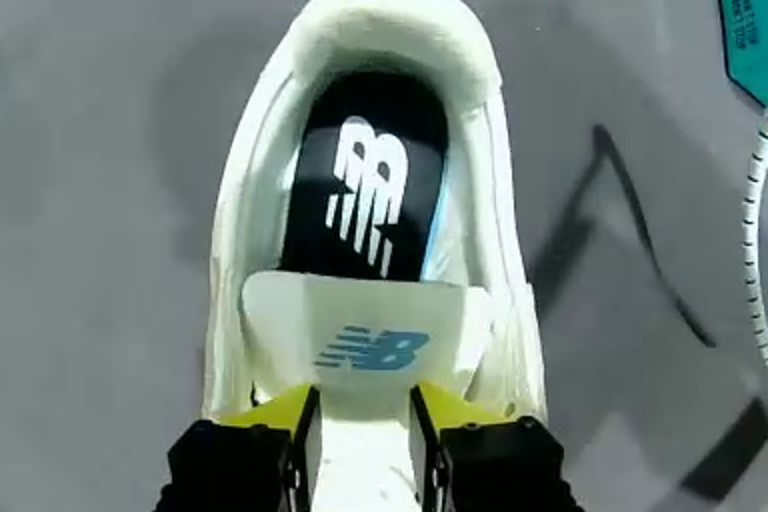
Question: Measure longest side of the white padded tongue at (x=349, y=337). Answer in centimetres. Digits only.
Answer: 6.9

Question: Say the depth of the black insole at (x=337, y=201). Answer in centimetres. Digits only.
Answer: 12.8

